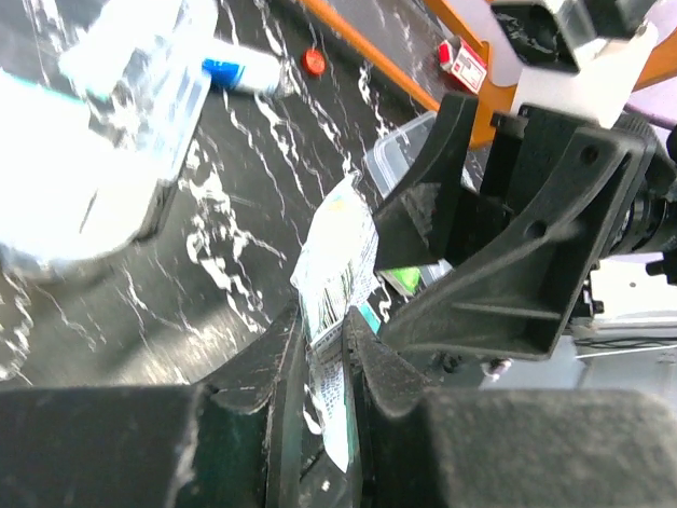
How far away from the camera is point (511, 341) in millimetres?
196

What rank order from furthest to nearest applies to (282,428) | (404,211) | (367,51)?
(367,51), (404,211), (282,428)

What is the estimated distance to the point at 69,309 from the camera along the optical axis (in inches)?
10.25

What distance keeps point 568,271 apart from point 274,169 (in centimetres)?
27.3

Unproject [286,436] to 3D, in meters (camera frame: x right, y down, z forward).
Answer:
(-0.009, 0.033, 0.076)

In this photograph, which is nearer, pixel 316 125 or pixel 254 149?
pixel 254 149

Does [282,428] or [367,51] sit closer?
[282,428]

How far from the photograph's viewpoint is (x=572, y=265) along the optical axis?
178 millimetres

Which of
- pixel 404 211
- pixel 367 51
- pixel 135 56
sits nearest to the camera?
pixel 404 211

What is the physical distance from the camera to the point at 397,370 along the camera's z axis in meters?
0.086

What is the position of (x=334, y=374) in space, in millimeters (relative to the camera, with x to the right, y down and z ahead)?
(-1, 42, 146)

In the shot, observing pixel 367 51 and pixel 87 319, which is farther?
pixel 367 51

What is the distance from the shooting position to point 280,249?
1.236 feet

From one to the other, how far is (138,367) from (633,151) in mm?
296

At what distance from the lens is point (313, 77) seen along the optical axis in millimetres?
443

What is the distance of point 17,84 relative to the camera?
0.829 ft

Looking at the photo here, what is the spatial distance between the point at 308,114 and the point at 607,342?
67.5 cm

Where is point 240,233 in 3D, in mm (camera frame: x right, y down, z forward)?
(-82, -17, 353)

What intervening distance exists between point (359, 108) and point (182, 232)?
0.264 m

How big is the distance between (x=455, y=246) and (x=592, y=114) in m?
0.098

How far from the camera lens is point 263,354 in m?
0.095

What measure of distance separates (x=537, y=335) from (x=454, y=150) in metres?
0.106

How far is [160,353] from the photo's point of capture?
0.960 ft
